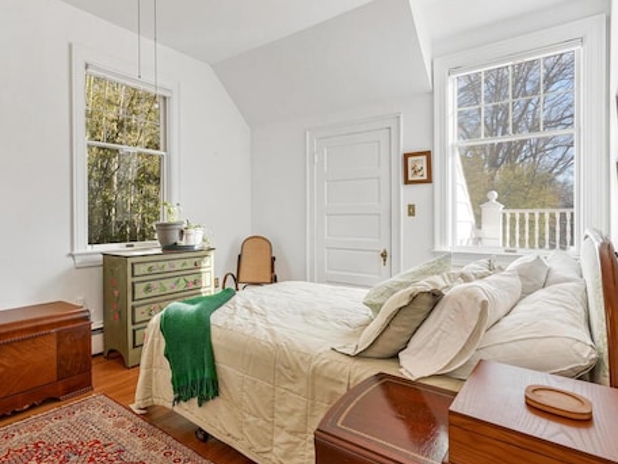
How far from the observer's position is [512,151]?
3.77m

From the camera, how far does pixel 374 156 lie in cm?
429

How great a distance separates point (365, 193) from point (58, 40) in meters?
3.19

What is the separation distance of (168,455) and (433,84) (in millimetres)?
3724

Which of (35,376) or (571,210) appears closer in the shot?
(35,376)

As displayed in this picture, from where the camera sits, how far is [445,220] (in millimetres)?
3911

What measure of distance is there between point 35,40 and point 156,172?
1505 millimetres

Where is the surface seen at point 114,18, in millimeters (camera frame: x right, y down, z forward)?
(-1715, -1884, 3239)

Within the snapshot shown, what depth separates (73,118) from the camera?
9.98 ft

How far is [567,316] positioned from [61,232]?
10.8 ft

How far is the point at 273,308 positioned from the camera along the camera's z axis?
2.30m

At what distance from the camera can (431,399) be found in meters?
1.29

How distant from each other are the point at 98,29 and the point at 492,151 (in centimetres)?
372

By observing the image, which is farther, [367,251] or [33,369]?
[367,251]

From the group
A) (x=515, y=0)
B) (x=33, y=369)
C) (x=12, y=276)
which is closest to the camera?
(x=33, y=369)

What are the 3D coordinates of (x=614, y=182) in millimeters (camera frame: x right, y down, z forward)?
(1957, -329, 2829)

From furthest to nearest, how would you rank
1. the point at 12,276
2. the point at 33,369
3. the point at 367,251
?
the point at 367,251 → the point at 12,276 → the point at 33,369

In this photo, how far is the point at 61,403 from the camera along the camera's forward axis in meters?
2.37

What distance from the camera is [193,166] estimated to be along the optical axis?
13.7ft

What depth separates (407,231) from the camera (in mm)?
4105

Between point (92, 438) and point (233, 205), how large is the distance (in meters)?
3.11

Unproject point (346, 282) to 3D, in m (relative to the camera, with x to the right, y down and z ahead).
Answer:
(0.39, 0.56, 4.52)

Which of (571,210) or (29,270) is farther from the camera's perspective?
(571,210)
